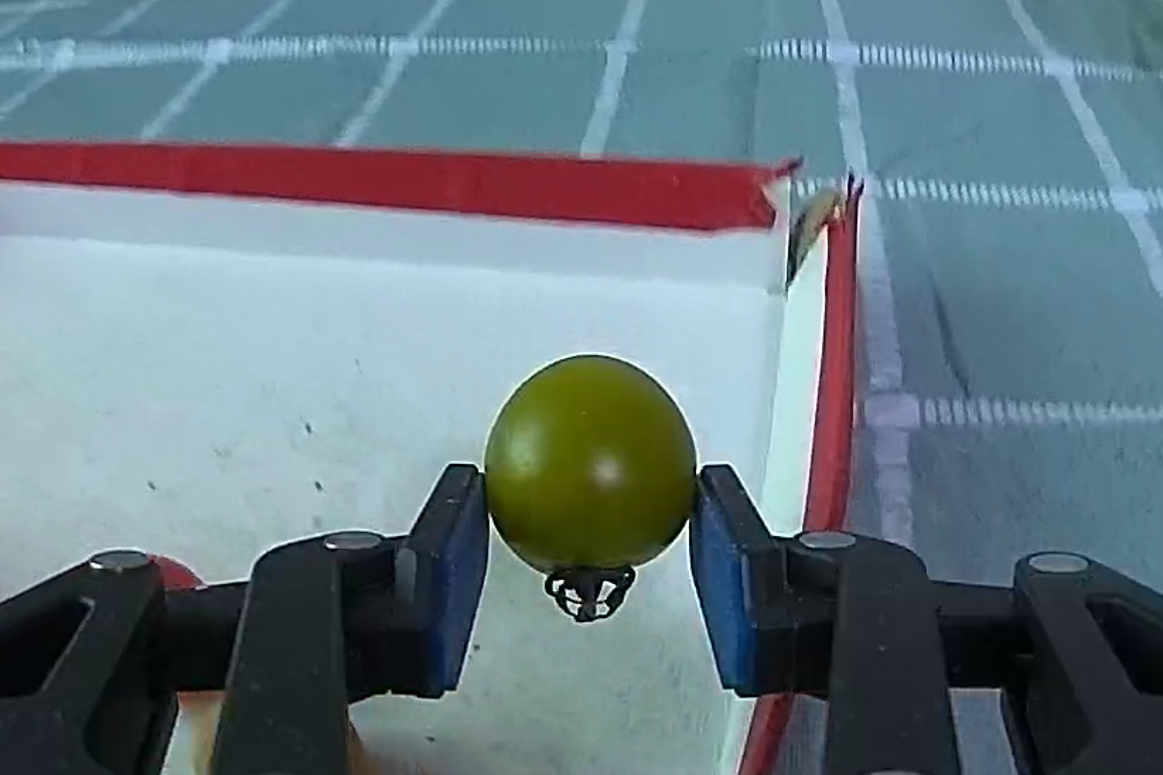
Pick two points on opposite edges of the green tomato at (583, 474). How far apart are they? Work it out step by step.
Actual size: about 2.7 cm
Edges: (502, 407), (670, 546)
Size in pixels = sqrt((670 - 502)^2 + (546 - 407)^2) = 218 px
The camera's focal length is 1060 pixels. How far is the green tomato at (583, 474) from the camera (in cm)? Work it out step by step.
Distance from the camera = focal length * actual size / size in pixels = 1060 * 2.7 / 218 = 13.1 cm
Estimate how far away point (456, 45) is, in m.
0.431
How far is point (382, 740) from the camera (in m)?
0.173
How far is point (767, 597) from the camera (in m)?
0.092
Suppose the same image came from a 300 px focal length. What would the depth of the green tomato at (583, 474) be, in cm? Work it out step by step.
Distance from the camera = focal length * actual size / size in pixels = 300 * 2.7 / 218 = 3.7 cm
